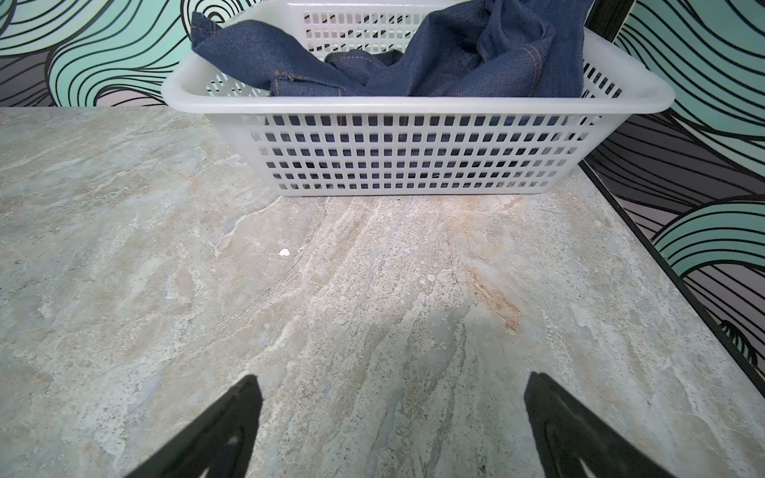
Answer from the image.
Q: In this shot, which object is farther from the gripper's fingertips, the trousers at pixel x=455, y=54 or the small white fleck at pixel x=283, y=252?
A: the trousers
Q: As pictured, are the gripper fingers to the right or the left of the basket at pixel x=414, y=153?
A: left
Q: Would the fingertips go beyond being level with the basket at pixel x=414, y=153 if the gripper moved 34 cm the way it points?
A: yes
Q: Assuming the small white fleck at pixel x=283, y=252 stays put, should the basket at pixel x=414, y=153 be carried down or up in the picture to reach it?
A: down
